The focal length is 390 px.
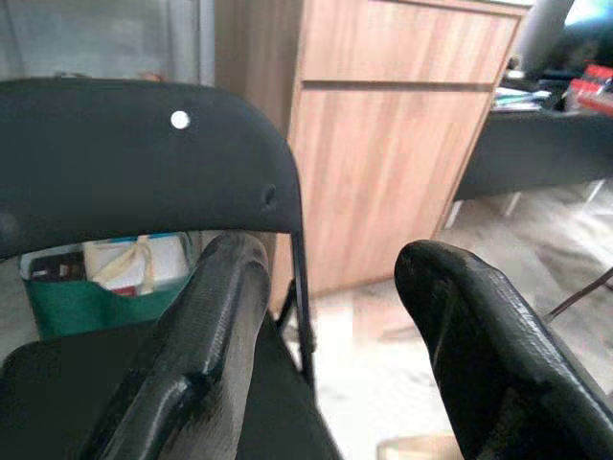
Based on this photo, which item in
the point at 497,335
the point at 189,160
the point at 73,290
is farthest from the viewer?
the point at 73,290

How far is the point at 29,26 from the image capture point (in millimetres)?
909

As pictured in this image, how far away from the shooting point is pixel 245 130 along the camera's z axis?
20.19 inches

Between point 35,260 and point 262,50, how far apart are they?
709 mm

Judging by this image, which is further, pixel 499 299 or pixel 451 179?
pixel 451 179

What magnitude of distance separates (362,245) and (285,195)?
2.062 ft

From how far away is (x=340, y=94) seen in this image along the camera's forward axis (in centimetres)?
82.3

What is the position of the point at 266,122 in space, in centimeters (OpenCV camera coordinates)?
(-5.8, -14.7, 52.4)

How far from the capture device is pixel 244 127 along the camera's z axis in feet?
1.679

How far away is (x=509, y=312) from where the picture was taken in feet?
0.215

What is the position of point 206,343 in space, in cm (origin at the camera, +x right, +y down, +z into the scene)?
(-1.6, 1.7, 6.1)

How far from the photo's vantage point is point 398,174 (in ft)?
3.429

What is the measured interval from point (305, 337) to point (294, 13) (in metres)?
0.552

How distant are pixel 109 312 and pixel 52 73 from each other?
62.5 cm

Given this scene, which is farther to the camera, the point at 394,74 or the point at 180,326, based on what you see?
the point at 394,74

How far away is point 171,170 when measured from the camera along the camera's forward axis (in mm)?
482

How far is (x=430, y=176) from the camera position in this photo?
1.113 meters

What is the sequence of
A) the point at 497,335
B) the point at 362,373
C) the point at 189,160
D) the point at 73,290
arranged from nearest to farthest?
the point at 497,335, the point at 189,160, the point at 73,290, the point at 362,373

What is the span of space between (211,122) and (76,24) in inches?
29.14

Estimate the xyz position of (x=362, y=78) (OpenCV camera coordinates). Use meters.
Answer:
(0.111, -0.325, 0.825)

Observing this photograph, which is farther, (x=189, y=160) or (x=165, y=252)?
(x=165, y=252)

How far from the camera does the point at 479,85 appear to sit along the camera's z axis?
1003 mm

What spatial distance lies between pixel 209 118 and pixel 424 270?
456 millimetres
